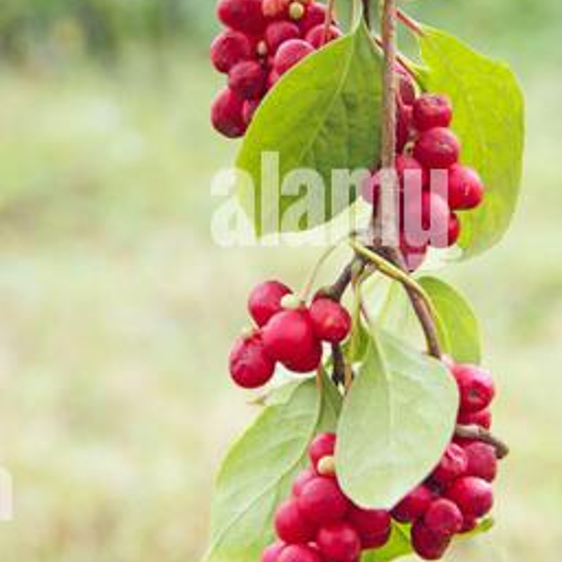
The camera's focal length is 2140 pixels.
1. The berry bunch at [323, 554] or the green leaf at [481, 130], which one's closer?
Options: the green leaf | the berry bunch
the berry bunch
